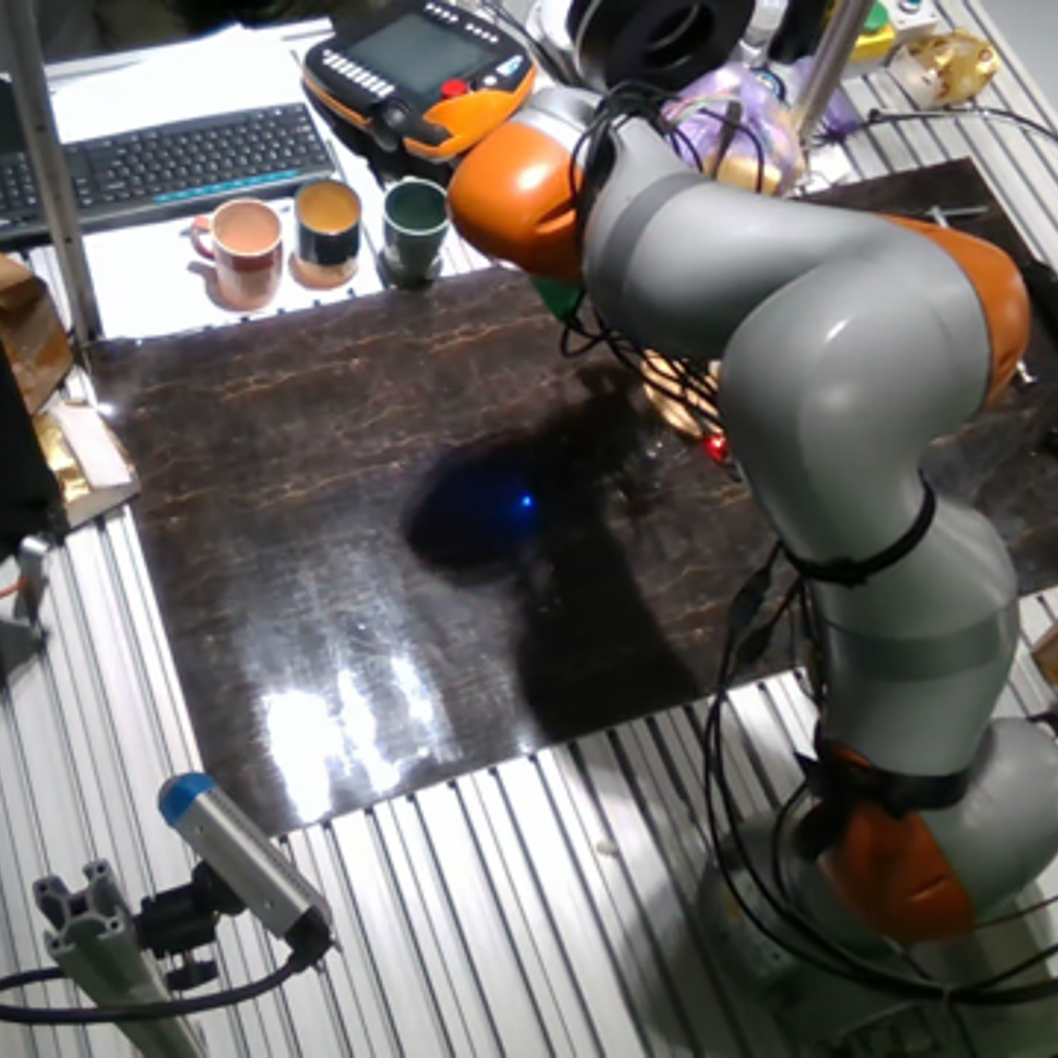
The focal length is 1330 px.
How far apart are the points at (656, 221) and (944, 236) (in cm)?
20.0
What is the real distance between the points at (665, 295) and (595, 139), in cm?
23.7
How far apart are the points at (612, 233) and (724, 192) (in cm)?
8.6
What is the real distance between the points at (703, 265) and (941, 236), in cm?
16.0
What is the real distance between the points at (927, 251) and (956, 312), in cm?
5.2
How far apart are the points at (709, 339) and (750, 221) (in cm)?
8.8
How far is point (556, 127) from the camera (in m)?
1.116
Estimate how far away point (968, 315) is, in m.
0.822
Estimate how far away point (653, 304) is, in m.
0.967
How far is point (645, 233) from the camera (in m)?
0.969
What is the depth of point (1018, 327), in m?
0.852
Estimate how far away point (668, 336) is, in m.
0.980
